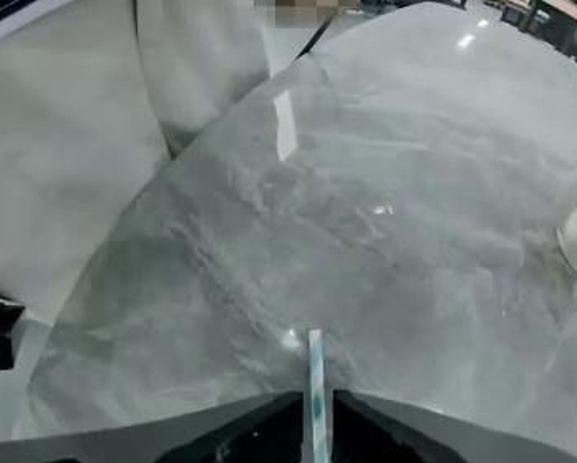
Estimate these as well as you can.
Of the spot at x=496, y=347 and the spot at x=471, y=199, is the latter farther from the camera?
Yep
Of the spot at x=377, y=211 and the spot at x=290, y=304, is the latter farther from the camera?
Nope
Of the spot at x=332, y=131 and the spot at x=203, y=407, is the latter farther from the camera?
Nope
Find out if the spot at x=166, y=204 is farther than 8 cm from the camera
Yep
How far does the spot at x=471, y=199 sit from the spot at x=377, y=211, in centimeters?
7.1 cm
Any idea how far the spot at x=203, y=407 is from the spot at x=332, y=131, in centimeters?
20.7 cm
